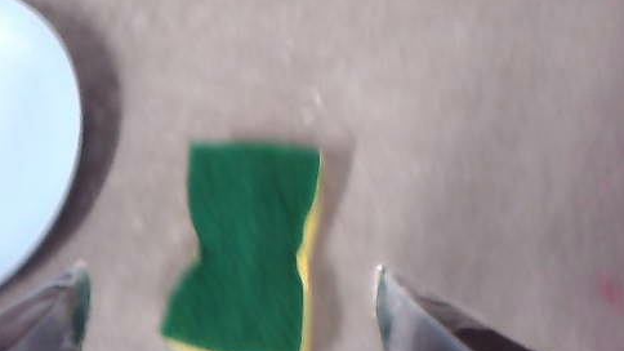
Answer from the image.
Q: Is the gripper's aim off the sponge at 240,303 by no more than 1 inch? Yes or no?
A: no
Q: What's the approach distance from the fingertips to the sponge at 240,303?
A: approximately 10.5 centimeters
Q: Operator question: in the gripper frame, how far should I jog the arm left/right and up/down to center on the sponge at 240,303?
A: 0.3 centimeters right and 7.7 centimeters down
